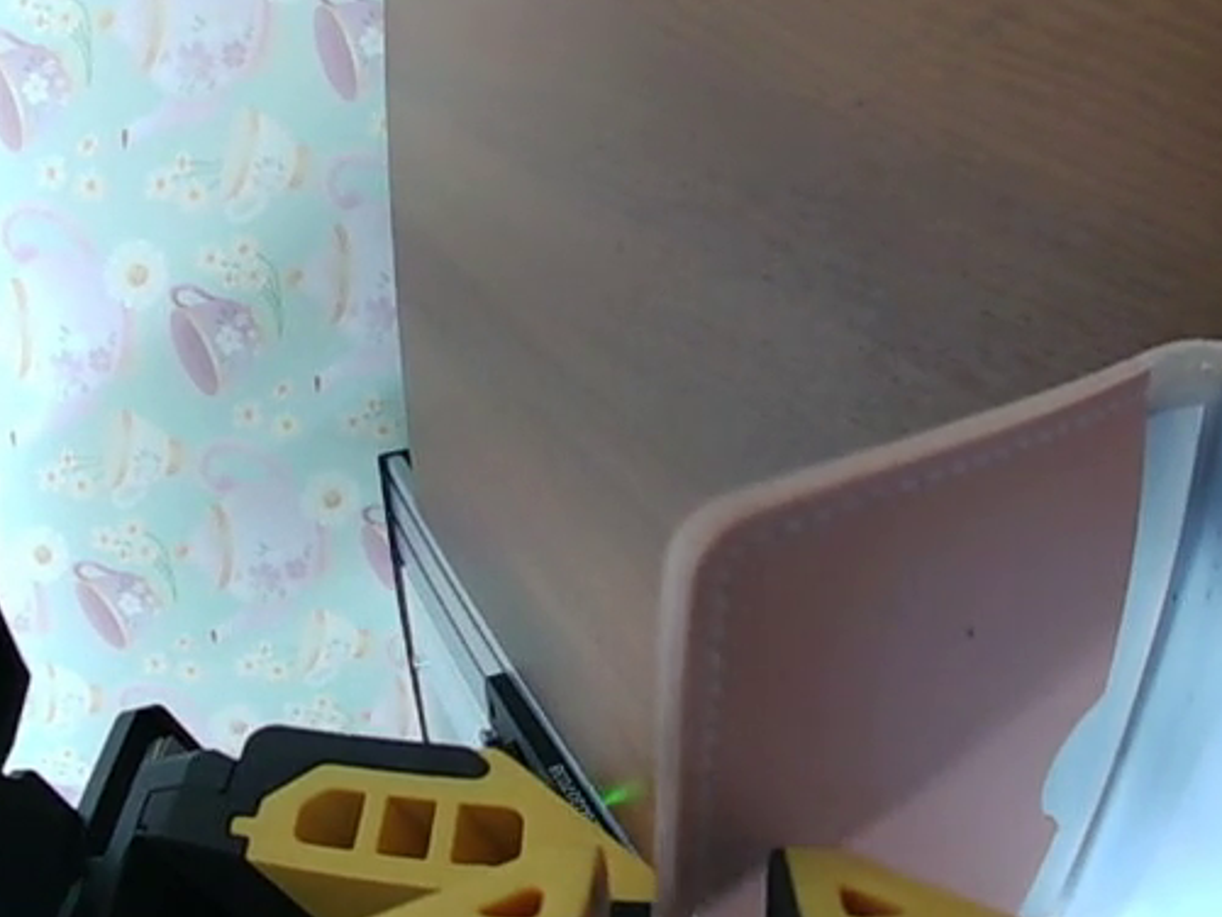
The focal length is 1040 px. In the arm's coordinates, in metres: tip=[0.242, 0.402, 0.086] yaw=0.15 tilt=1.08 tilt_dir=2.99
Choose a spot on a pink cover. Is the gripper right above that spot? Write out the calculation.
Pink cover: at (886, 632)
Where the gripper would land: (858, 813)
Offset right in the image: about 0.003 m
Offset up in the image: about 0.023 m
Image right, in the arm's axes = (cos(yaw), sin(yaw)) = (cos(0.15), sin(0.15)) = (0.989, 0.149)
Image up, in the arm's axes = (-sin(yaw), cos(yaw)) = (-0.149, 0.989)
Move = offset right * image right + offset up * image up = 0.003 * (0.989, 0.149) + 0.023 * (-0.149, 0.989) = (0.000, 0.023) m
New position = tip + move = (0.242, 0.402) + (0.000, 0.023) = (0.242, 0.425) m
Length of the move = sqrt(0.000^2 + 0.023^2) = 0.023 m
Lined up (within 0.02 m)? 0.023 >= 0.02, so no
